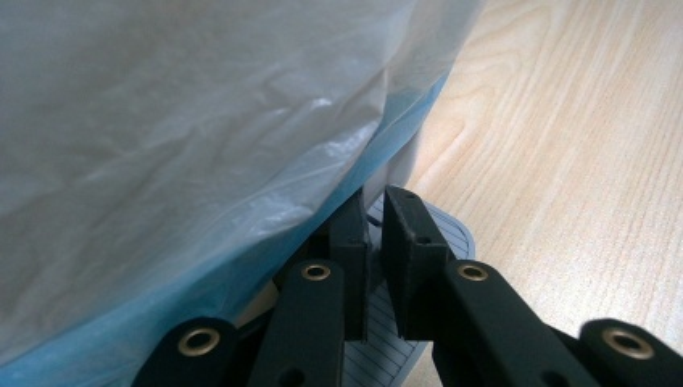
Input: Let me know the depth of point (511, 360). Report lengths in inches. Number only.
Output: 1.8
Input: When you look at this photo, can you tell me which of the two, point (372, 294) or point (418, 189), is positioned farther away from the camera that took it?
Output: point (418, 189)
Input: please estimate depth for point (641, 179)
Report lengths in inches. Number only.
Output: 5.3
